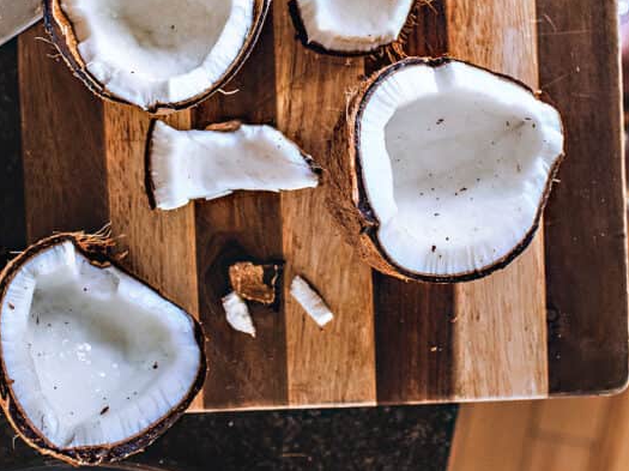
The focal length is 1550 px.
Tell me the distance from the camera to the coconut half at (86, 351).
~66.7 centimeters

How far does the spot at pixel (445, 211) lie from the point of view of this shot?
~65.4 centimeters

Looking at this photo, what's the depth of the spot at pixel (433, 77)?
~62.5 centimeters

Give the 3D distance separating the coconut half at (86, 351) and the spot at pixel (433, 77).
~19.1 centimeters

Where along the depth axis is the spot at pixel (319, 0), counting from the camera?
~66.5 centimeters

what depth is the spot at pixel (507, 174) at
~64.9 centimeters

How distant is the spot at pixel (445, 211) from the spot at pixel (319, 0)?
~10.4 centimeters

